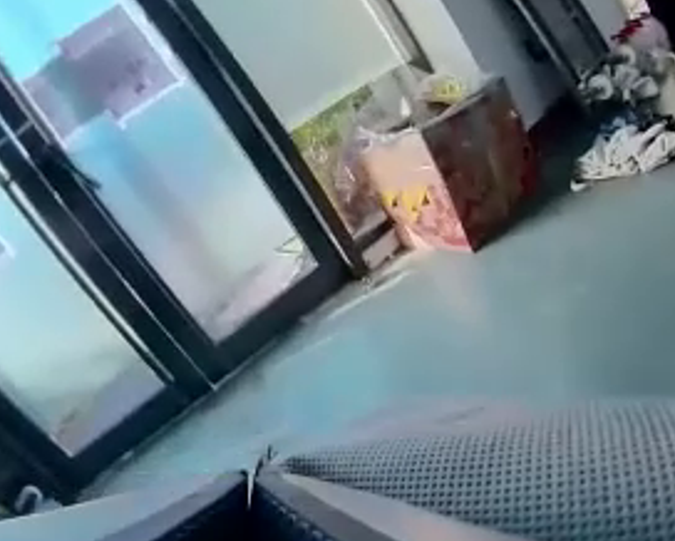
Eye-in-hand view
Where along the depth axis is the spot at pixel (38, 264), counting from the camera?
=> 108.9 cm
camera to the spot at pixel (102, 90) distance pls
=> 113.9 cm
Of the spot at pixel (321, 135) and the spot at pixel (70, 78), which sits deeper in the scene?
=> the spot at pixel (321, 135)
